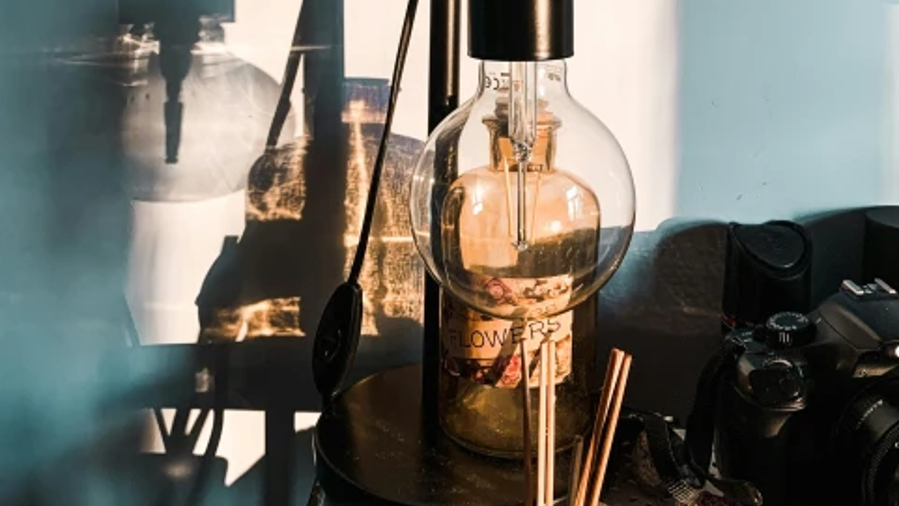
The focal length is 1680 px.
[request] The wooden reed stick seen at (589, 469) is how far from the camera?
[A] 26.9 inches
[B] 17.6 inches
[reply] A
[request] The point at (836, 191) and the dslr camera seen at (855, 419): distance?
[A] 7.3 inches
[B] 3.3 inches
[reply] A
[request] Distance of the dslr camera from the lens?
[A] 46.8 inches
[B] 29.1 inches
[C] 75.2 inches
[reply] B
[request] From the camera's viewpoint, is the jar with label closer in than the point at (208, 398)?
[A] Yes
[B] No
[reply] A
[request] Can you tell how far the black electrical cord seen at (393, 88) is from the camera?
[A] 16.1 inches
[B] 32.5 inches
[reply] B
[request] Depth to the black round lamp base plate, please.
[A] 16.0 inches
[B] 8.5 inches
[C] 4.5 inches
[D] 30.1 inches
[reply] D
